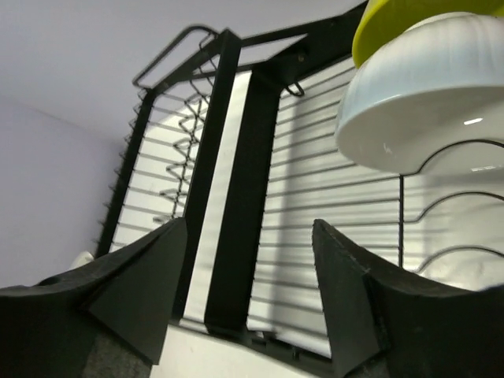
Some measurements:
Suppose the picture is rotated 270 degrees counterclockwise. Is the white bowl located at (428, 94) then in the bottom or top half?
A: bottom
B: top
A
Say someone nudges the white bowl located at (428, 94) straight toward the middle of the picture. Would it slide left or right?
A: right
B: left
B
